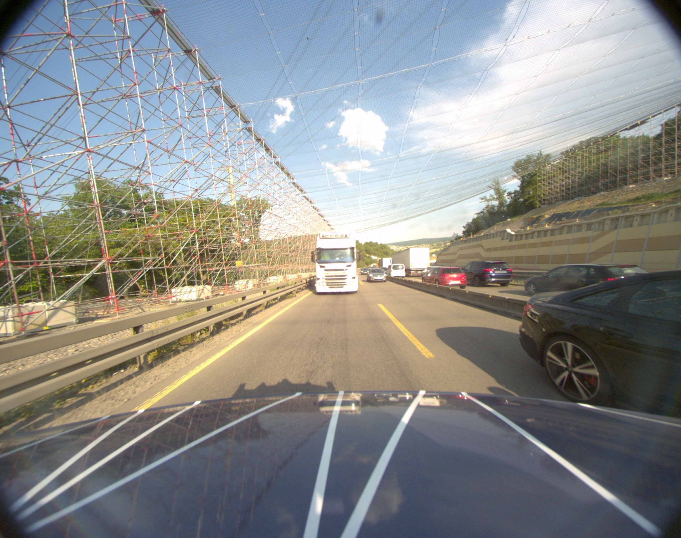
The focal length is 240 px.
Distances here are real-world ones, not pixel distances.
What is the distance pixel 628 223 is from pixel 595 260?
8.56 m

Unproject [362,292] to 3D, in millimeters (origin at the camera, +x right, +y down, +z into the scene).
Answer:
(1324, 1356, 15529)

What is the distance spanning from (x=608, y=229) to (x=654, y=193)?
18006 mm

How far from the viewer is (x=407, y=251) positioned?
34.0m

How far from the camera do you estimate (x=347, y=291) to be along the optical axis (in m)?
16.3

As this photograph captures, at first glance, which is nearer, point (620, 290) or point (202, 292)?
point (620, 290)

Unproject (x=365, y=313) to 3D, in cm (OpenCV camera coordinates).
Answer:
(86, 151, 859)

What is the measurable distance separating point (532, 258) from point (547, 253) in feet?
17.9

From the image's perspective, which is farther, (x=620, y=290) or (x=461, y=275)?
(x=461, y=275)

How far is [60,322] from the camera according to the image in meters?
8.30

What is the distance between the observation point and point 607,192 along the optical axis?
6929 centimetres

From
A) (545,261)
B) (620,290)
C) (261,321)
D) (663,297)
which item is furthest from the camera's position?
(545,261)

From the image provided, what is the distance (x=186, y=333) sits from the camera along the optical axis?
178 inches

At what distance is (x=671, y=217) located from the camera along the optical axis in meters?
41.0

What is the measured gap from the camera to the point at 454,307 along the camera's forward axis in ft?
29.8

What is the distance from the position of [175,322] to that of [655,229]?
71.1m

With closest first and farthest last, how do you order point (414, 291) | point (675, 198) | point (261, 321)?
point (261, 321) → point (414, 291) → point (675, 198)

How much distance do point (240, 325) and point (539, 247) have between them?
284 ft

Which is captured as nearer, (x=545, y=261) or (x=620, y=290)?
(x=620, y=290)

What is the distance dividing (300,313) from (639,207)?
2875 inches

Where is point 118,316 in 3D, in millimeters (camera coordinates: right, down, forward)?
(-10517, 2108, 11280)

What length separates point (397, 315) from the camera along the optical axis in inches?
317

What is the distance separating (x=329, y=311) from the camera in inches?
367
